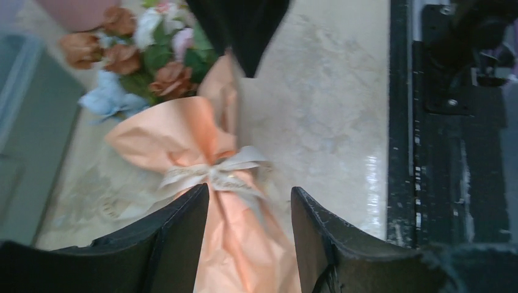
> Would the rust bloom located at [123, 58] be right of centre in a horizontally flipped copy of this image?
yes
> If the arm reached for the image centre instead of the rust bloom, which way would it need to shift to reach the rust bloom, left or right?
left
